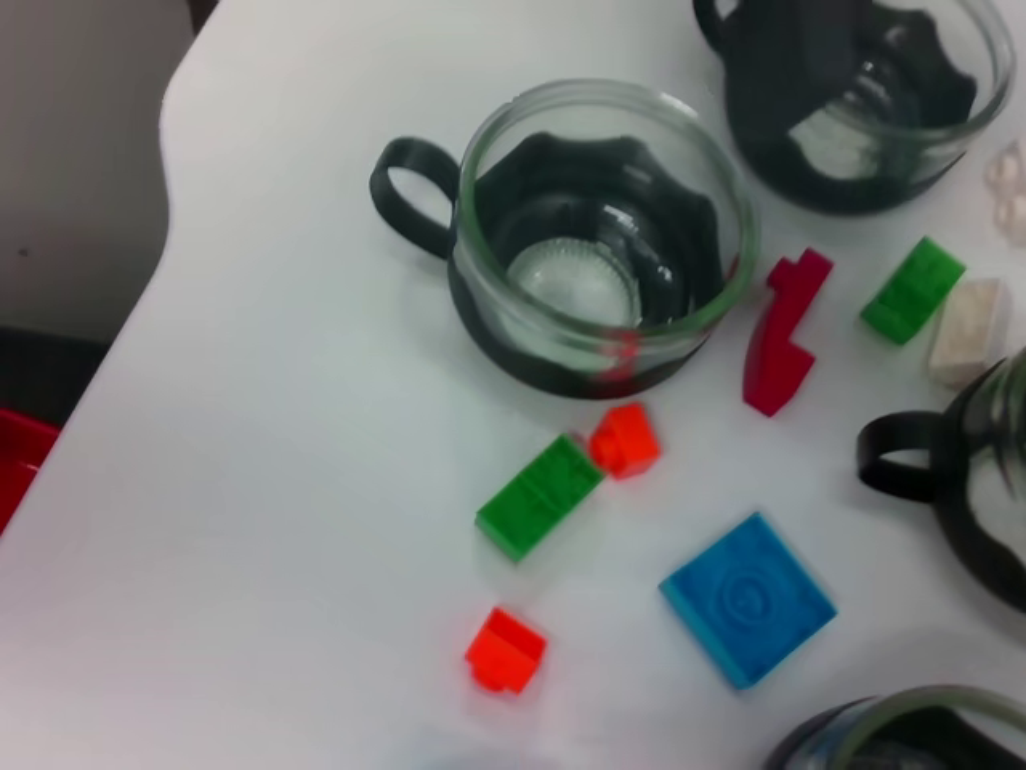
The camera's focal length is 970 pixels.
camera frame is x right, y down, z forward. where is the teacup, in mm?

[23, -38, 283]

